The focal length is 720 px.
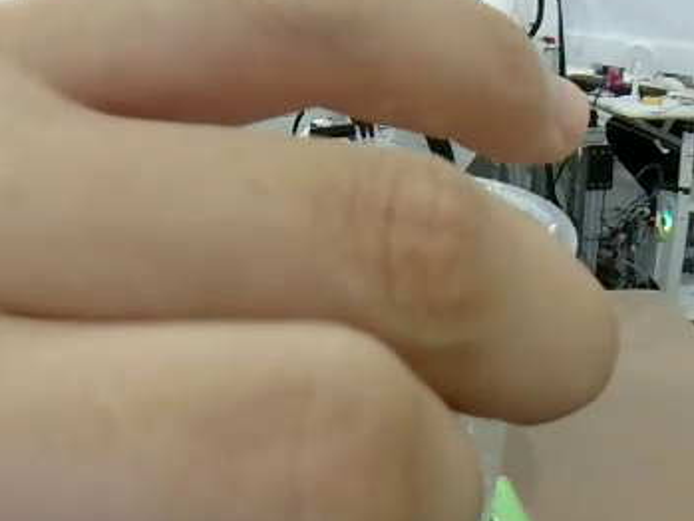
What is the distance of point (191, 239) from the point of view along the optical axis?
0.210 ft

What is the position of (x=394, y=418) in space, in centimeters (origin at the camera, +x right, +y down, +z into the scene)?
(0.4, 1.4, 6.2)

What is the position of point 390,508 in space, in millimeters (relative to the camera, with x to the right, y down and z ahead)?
(4, 22, 61)

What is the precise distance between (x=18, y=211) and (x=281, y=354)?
0.028 metres

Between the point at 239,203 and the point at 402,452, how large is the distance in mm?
27

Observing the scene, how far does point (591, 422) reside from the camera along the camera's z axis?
21.28 inches

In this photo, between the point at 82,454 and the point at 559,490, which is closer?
the point at 82,454

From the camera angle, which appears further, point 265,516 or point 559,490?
point 559,490

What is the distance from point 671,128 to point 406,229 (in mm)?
2705

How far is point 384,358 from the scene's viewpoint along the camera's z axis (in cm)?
6.5

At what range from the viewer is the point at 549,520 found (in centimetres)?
44.2

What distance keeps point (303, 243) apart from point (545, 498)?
452 mm

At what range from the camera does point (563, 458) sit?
502mm

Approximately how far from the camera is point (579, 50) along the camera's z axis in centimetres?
243.7

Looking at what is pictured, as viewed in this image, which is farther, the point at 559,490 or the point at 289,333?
the point at 559,490

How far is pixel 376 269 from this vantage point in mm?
66

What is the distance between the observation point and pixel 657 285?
257.1 centimetres

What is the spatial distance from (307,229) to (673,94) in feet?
8.861

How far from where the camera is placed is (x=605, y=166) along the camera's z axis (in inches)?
91.96

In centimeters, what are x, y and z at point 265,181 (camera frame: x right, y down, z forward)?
(-0.7, -0.7, 6.6)

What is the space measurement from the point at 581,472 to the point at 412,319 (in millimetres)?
474
